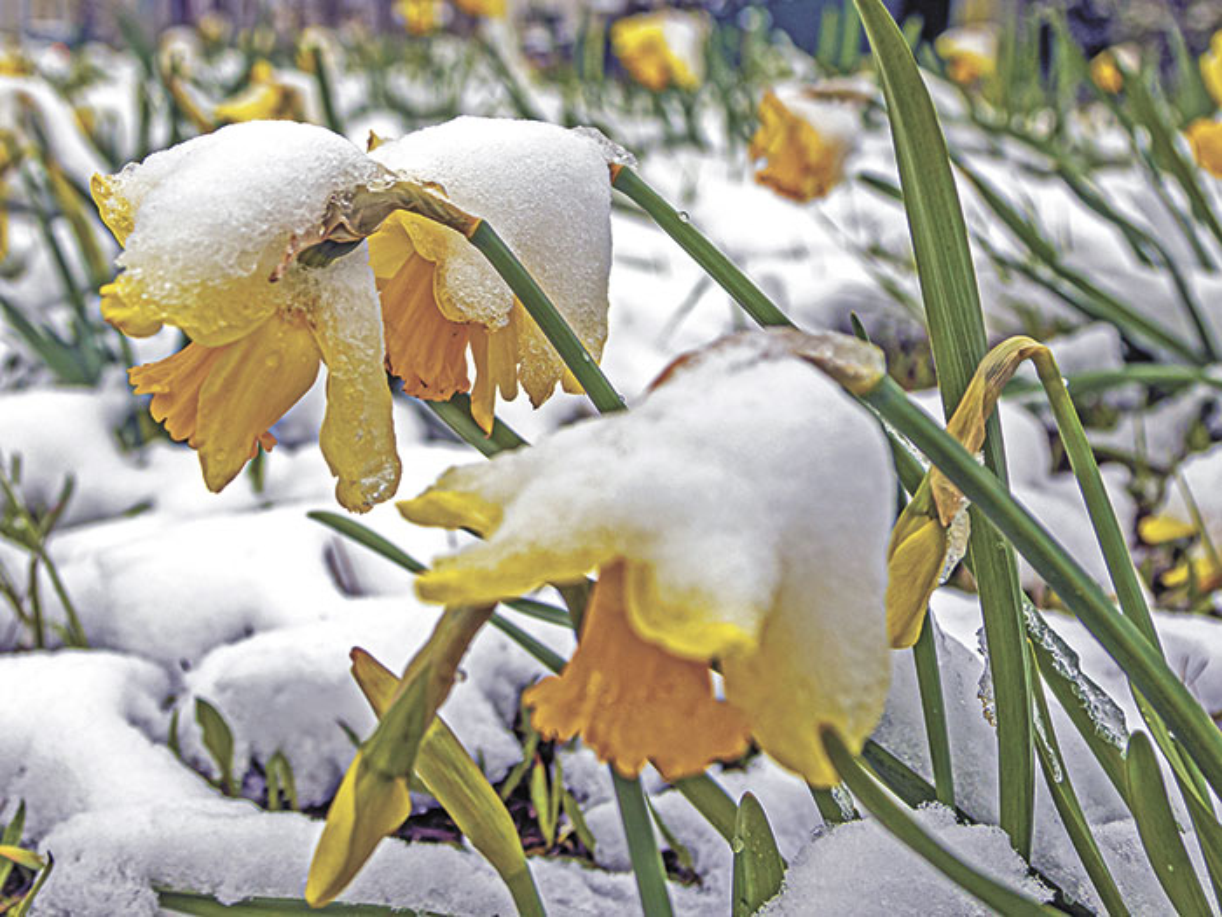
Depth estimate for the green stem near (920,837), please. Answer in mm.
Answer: around 273 mm
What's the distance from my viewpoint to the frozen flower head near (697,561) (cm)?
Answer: around 22.3 cm
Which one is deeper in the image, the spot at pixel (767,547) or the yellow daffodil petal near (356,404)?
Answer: the yellow daffodil petal near (356,404)
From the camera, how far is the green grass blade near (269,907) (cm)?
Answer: around 31.0 cm
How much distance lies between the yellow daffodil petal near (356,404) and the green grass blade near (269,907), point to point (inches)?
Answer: around 3.8 in
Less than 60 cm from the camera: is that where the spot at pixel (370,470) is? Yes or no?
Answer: yes
